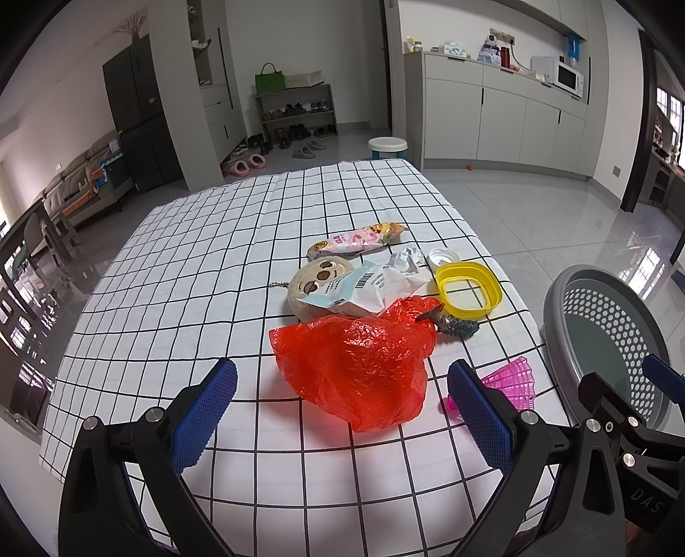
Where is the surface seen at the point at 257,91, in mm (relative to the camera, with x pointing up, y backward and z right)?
(1974, -2011, -864)

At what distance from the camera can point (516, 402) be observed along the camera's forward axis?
0.142 meters

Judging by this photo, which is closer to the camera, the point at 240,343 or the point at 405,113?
the point at 240,343

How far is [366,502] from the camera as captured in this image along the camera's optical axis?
13.8 centimetres

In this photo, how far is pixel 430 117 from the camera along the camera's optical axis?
1308 millimetres

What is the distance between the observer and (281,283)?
302 millimetres

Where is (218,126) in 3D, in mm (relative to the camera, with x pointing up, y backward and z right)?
(1317, -1682, -1024)

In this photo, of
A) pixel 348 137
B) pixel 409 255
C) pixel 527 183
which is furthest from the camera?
pixel 348 137

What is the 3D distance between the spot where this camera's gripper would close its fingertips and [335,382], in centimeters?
2.0

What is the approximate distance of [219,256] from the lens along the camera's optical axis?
1.165 ft

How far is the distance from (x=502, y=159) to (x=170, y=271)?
207.7 centimetres

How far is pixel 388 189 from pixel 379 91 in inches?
108.60

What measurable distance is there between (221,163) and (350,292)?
2.123 metres

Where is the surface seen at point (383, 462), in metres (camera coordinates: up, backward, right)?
(-0.129, -0.161, 0.030)

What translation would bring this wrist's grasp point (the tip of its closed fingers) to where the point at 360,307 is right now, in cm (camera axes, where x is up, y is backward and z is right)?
(2.1, -5.0, 1.2)

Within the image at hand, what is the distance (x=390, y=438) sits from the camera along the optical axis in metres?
0.174

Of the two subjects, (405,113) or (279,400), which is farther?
(405,113)

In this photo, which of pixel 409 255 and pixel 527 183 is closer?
pixel 409 255

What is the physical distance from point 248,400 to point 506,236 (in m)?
1.235

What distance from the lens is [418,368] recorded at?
15.2cm

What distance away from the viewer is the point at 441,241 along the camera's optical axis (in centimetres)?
33.5

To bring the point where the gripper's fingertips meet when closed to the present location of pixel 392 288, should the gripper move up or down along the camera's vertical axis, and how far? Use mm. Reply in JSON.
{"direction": "up", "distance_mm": 33}

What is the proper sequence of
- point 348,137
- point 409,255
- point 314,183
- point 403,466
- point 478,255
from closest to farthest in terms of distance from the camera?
point 403,466 → point 409,255 → point 478,255 → point 314,183 → point 348,137

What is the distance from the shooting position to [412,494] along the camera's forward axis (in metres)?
0.138

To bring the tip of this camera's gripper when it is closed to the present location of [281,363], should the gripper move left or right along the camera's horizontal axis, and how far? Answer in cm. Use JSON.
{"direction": "left", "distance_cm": 3.7}

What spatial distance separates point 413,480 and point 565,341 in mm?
185

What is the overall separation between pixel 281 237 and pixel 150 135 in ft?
8.779
